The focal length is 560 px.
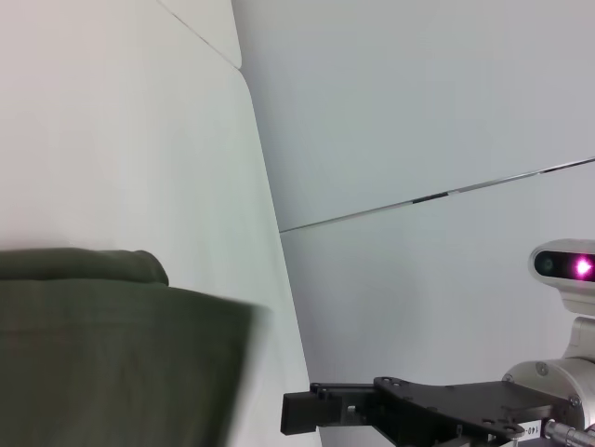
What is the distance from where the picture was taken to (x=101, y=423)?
11.16 inches

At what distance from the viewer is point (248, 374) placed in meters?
0.498

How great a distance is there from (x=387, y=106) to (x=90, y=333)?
47.4 centimetres

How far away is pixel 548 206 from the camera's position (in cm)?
61.2

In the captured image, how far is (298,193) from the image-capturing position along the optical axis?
69.6 centimetres

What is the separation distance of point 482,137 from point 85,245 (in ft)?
1.533

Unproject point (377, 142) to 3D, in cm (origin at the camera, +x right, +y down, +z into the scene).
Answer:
(10.2, -10.0, 66.7)

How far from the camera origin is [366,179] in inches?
26.44

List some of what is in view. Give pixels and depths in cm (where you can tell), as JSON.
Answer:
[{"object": "shirt", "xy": [112, 345]}, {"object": "counter", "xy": [121, 121], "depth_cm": 38.6}]

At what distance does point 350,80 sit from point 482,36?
151 millimetres

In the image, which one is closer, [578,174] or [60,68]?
[60,68]

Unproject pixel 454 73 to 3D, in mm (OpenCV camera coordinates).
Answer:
(182, -173, 640)

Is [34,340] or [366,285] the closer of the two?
[34,340]

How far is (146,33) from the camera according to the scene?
0.453m

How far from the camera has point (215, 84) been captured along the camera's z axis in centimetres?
58.1

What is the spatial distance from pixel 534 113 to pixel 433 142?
0.107 metres

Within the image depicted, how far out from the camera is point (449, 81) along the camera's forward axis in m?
0.642

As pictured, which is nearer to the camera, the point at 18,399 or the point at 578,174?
the point at 18,399
